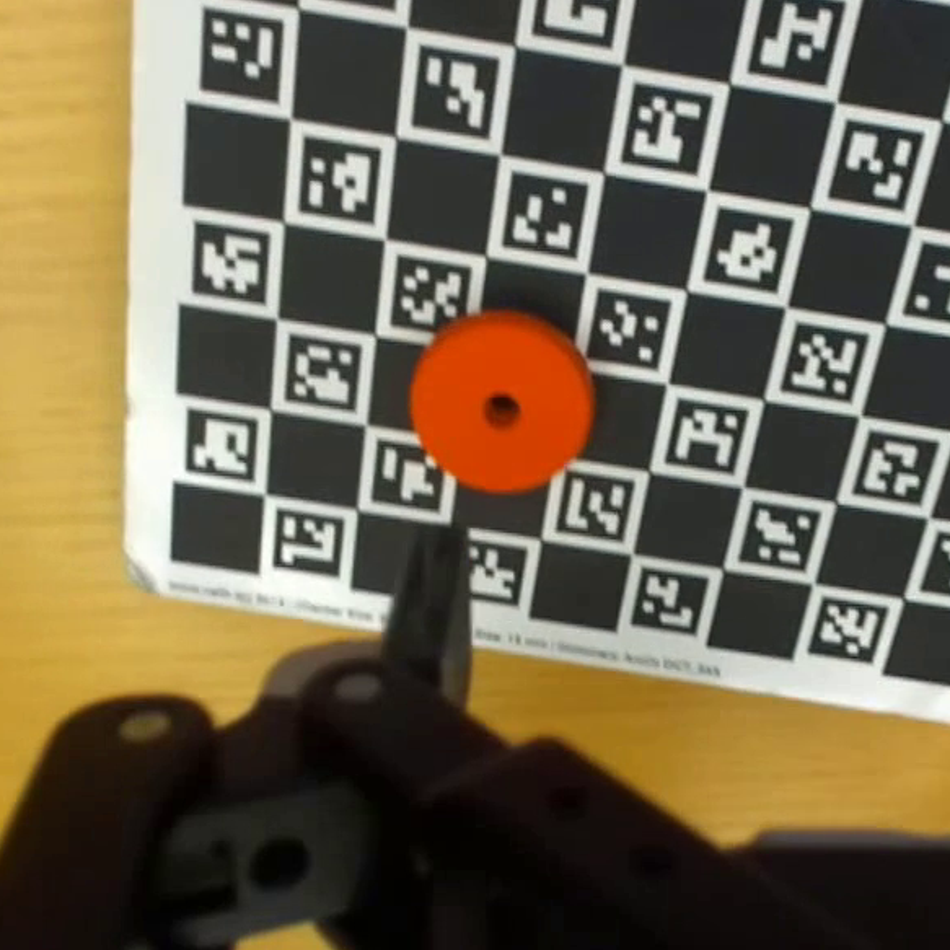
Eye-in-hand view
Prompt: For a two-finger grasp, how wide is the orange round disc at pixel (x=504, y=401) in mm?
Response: Around 36mm.

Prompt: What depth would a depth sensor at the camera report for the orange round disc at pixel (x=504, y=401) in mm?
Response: Around 243mm.

